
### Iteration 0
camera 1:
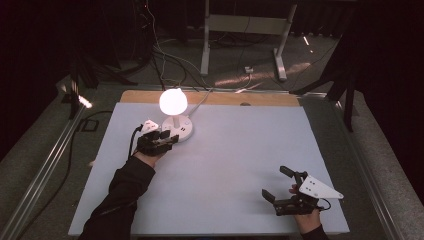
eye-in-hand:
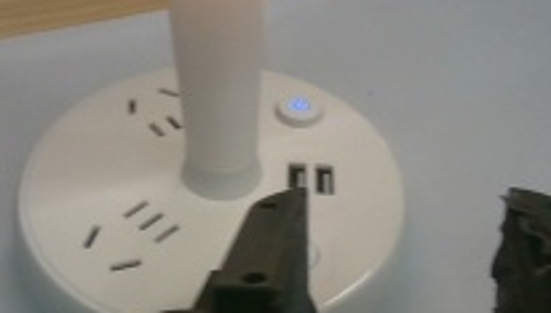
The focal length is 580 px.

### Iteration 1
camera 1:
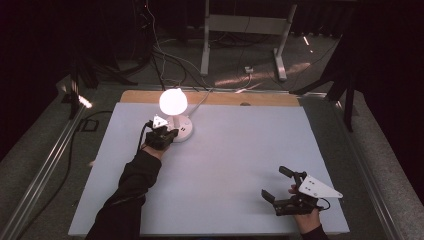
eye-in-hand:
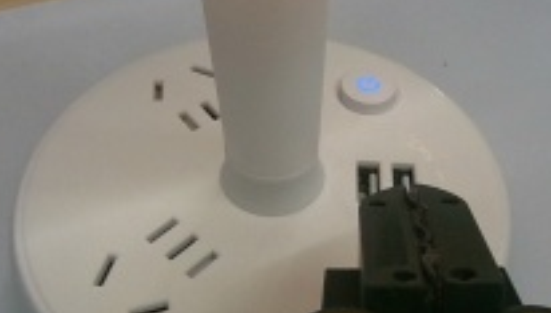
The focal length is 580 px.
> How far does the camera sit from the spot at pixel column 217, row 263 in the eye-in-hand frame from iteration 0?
Approx. 16 cm.
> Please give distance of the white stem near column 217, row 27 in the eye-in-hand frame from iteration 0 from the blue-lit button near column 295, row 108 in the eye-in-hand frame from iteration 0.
Approx. 7 cm.
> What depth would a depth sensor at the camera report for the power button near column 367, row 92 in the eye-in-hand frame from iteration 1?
Approx. 16 cm.
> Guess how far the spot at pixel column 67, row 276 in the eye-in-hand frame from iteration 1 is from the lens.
Approx. 12 cm.
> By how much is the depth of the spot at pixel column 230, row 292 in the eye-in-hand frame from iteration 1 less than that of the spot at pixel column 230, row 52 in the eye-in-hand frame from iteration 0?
2 cm.
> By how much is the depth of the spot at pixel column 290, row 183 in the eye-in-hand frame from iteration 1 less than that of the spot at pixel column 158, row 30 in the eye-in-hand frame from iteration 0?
16 cm.
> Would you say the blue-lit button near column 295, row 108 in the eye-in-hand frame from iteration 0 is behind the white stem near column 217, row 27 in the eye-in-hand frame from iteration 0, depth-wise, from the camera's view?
Yes.
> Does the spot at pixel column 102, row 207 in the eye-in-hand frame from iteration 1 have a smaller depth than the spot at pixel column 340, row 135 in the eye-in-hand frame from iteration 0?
Yes.
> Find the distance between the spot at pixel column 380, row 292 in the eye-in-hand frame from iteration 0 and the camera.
Approx. 16 cm.
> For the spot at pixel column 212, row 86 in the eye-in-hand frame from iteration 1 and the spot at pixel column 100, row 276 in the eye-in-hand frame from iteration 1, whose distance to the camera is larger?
The spot at pixel column 212, row 86 in the eye-in-hand frame from iteration 1.
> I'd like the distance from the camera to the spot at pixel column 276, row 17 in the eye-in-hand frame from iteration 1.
Approx. 10 cm.
